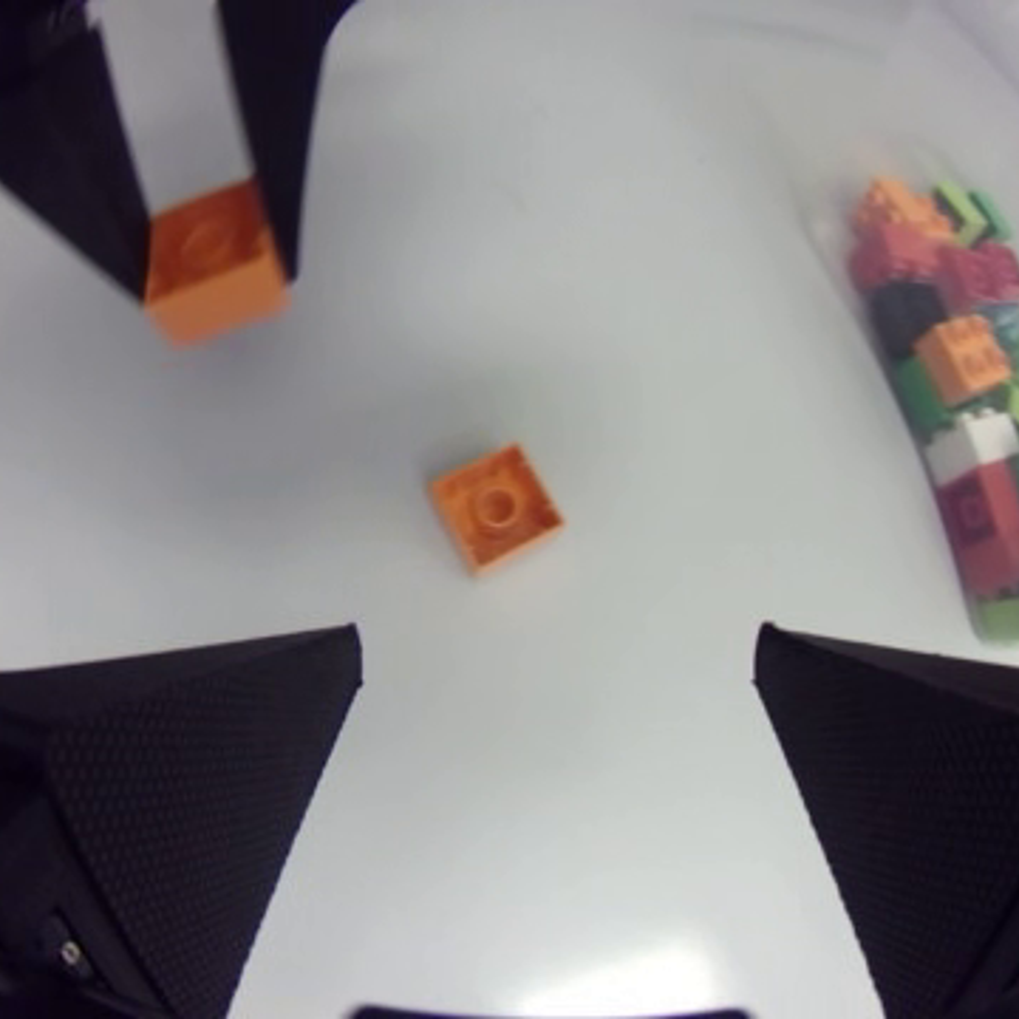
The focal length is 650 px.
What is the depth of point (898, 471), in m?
0.26
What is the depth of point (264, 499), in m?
0.21
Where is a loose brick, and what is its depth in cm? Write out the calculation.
Pixel: (499, 508)
Opposite edges: (469, 463), (517, 549)
Span in pixels = sqrt((517 - 469)^2 + (549 - 463)^2) = 98 px
True span: about 3.2 cm
Depth = focal length * true span / span in pixels = 650 * 3.2 / 98 = 21.2 cm
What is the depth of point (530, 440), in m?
0.23
